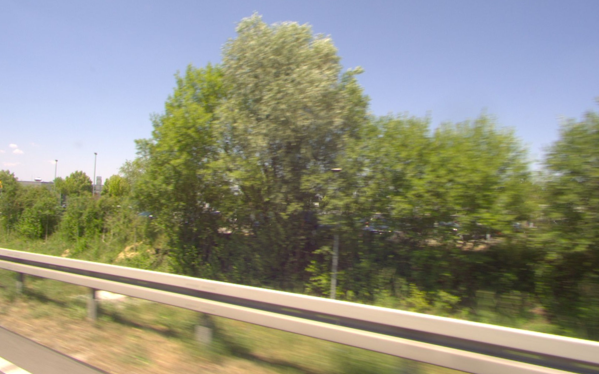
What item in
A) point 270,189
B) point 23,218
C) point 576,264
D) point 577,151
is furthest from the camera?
point 23,218

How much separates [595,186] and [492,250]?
16.2 feet

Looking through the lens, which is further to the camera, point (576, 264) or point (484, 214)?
point (576, 264)

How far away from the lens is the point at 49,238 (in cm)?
2634

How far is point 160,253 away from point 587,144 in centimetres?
1945

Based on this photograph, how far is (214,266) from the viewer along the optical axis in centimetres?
1756

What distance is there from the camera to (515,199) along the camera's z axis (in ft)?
35.8

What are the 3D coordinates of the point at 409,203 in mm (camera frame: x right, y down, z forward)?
(3681, 552, 12099)

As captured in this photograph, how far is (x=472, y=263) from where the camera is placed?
13629 mm

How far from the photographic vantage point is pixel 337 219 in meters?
13.3

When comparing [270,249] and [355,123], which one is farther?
[270,249]

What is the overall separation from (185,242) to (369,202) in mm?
10379

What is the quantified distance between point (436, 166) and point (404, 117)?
9.53ft

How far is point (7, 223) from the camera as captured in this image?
3026 centimetres

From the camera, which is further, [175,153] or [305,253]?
[305,253]

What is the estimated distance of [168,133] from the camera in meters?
15.3

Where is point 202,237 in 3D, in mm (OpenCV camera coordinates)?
(-5133, 2555, 19194)

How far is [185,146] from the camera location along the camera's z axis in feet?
44.7

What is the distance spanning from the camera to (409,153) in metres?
12.2

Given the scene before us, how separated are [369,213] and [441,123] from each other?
386 centimetres

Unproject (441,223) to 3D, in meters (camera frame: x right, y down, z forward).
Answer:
(5.55, 1.36, 14.11)

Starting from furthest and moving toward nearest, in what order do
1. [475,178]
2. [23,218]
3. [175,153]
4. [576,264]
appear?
[23,218] → [175,153] → [576,264] → [475,178]

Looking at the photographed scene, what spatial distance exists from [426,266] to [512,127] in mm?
5400
